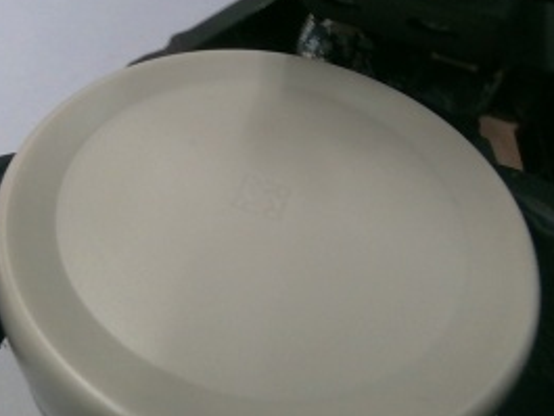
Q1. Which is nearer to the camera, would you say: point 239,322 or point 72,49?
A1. point 239,322

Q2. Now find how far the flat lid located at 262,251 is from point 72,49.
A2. about 0.339 metres

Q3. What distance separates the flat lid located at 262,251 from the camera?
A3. about 0.072 metres

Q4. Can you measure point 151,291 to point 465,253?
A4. about 0.051 metres

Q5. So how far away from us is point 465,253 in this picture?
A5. about 0.079 metres

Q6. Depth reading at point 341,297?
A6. about 0.070 metres

